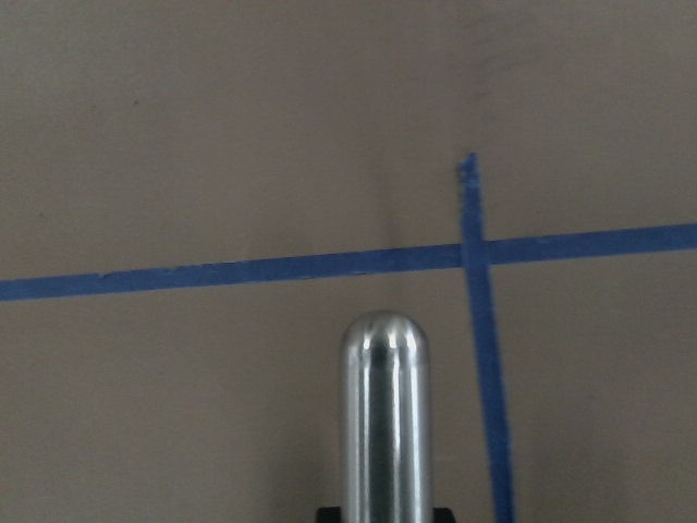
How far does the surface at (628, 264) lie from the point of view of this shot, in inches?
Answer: around 7.5 inches
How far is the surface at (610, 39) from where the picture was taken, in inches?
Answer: around 7.5 inches
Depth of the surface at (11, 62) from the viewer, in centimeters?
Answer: around 23.8 centimeters
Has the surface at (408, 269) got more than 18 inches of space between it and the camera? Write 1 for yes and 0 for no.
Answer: 0
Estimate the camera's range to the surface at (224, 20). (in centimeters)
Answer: around 21.9 centimeters
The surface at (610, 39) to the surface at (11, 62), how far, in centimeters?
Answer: around 26.3 centimeters
